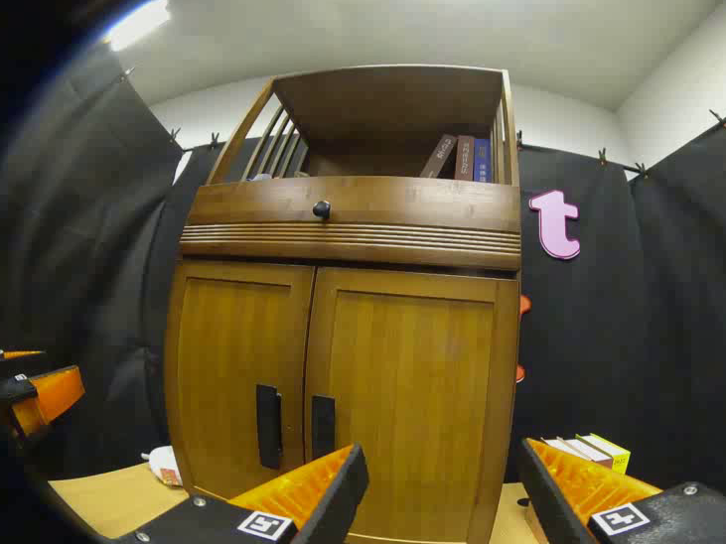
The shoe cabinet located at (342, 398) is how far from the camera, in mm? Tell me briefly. Somewhere near 406 mm.
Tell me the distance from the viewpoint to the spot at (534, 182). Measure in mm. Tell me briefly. It's roughly 999 mm from the lens.
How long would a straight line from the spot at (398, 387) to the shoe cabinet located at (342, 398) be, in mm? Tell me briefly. The distance is about 82 mm.
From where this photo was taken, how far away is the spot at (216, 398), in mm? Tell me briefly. The spot at (216, 398) sits about 450 mm away.
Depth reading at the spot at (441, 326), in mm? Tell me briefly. The depth is 401 mm.
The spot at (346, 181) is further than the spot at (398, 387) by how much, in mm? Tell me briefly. 104 mm behind.
